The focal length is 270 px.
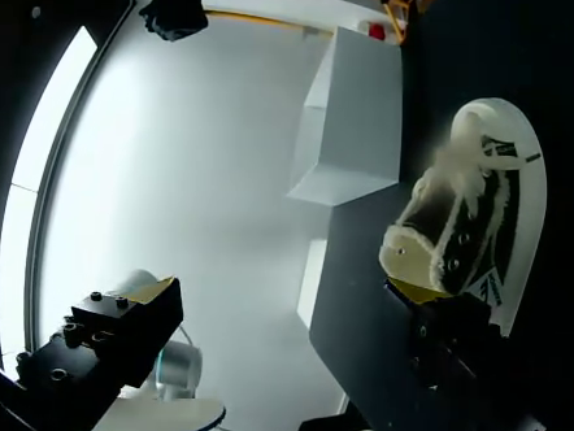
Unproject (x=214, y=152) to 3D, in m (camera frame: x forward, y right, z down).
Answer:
(1.620, -0.445, -0.383)

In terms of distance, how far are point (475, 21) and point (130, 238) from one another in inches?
71.19

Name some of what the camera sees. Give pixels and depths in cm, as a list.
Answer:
- shoe (475,214): 15.4 cm
- white box (359,134): 41.7 cm

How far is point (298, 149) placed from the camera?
77.6 centimetres

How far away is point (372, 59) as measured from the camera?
432 mm

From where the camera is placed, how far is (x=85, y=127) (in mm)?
1503

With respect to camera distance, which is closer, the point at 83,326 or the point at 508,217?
the point at 83,326

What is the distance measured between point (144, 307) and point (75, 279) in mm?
1949

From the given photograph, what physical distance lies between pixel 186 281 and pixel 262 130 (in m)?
1.045

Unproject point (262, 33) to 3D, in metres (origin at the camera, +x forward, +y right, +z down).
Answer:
(1.736, -0.180, -1.368)

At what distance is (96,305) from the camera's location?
0.069 meters

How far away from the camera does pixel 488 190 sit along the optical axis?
0.154m

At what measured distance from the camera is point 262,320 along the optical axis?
1.578 meters

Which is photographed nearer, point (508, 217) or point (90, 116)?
point (508, 217)

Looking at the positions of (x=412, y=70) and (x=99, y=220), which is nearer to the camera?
(x=412, y=70)

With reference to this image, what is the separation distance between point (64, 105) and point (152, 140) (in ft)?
2.325

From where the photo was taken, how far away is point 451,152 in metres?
0.169

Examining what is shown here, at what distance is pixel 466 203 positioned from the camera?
6.14 inches
